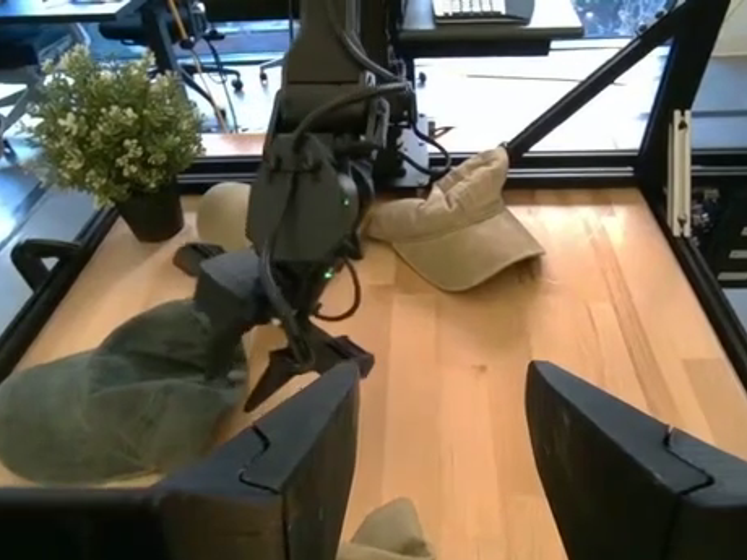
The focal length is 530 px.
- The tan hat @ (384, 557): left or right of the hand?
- left
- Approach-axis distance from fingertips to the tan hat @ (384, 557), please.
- 0.07 m
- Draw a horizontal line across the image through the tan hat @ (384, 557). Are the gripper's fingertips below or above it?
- above
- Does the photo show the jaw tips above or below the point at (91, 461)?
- above
